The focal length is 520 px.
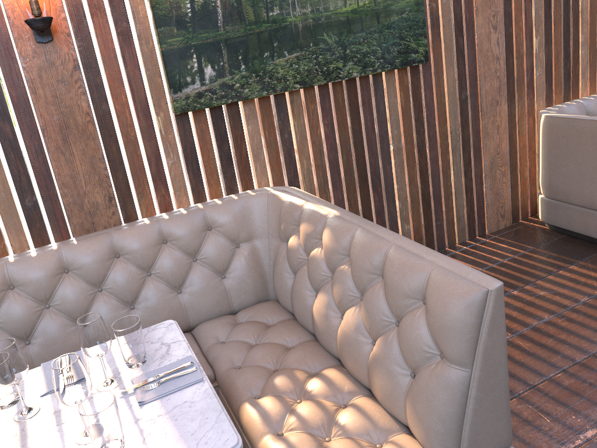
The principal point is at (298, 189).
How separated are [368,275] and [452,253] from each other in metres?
1.91

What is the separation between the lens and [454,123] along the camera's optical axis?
11.7 ft

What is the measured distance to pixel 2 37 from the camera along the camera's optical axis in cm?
235

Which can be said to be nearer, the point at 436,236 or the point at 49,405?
the point at 49,405

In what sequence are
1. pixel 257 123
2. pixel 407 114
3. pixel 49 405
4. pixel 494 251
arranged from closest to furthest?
pixel 49 405, pixel 257 123, pixel 407 114, pixel 494 251

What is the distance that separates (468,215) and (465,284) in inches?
92.6

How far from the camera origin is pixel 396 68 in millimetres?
3194

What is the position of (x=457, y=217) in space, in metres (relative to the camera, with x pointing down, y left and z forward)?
(0.21, -1.15, 3.74)

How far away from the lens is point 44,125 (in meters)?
2.48

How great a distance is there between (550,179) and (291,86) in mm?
2033

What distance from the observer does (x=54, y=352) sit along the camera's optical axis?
2.39m

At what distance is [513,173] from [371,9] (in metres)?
1.75

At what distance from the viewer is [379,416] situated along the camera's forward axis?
1845 millimetres

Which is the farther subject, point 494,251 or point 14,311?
point 494,251

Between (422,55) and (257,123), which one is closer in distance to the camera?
(257,123)

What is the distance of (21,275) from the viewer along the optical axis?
2378 millimetres

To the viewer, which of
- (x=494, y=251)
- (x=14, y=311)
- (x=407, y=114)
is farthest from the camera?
(x=494, y=251)

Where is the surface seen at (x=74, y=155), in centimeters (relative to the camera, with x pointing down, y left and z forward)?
(-17, 111, 257)

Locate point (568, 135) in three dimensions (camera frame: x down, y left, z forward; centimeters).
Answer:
(-36, -179, 343)

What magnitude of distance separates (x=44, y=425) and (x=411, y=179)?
261 cm

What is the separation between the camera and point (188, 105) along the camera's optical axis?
8.85 ft

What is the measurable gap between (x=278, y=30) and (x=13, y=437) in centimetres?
219

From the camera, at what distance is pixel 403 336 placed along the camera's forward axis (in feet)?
5.71
